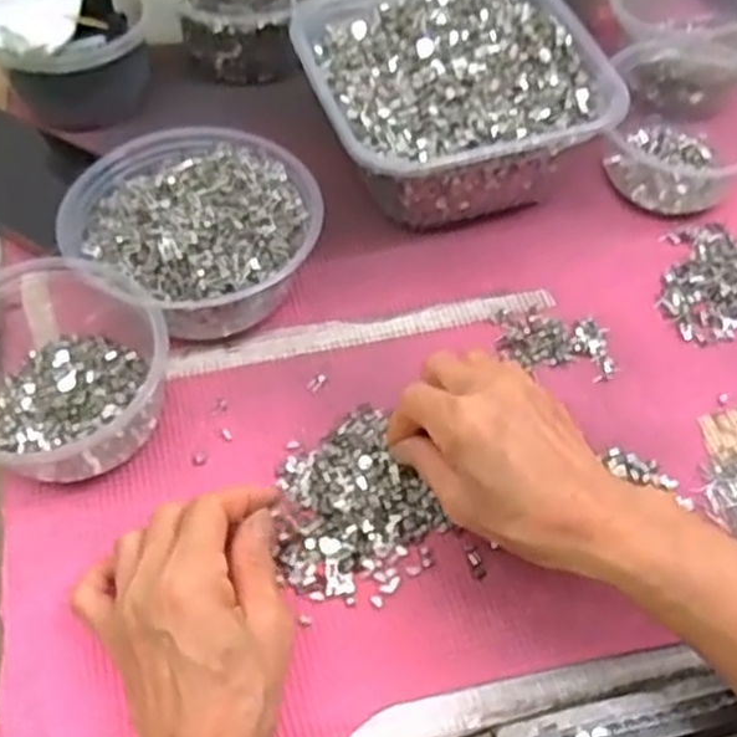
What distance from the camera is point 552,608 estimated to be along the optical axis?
1.325 ft

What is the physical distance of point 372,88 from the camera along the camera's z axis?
0.531 m

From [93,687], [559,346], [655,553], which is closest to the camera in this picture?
[655,553]

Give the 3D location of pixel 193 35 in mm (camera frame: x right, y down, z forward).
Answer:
(-121, -229, 623)

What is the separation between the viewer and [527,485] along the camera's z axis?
1.182 feet

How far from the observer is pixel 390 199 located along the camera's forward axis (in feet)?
1.757

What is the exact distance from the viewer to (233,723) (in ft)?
1.088

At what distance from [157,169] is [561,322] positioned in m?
0.248

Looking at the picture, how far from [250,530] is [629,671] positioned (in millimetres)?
187

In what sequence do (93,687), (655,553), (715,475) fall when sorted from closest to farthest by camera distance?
1. (655,553)
2. (93,687)
3. (715,475)

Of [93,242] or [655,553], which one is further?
[93,242]

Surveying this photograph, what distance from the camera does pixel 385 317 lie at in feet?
1.679

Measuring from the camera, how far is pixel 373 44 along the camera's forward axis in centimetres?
55.7

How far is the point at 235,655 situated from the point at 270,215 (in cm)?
24.0

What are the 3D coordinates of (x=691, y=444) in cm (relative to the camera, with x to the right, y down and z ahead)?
(17.5, 4.1, 45.9)

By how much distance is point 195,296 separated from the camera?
1.498ft

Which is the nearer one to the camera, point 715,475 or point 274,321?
point 715,475

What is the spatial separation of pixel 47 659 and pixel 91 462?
0.313ft

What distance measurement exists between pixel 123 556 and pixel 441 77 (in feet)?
1.108

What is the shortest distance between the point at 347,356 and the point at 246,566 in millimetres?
155

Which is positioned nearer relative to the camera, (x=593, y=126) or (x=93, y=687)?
(x=93, y=687)

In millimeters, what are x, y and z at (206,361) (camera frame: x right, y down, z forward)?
(-90, -4, 492)

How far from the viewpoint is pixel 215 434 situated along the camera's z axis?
0.465m
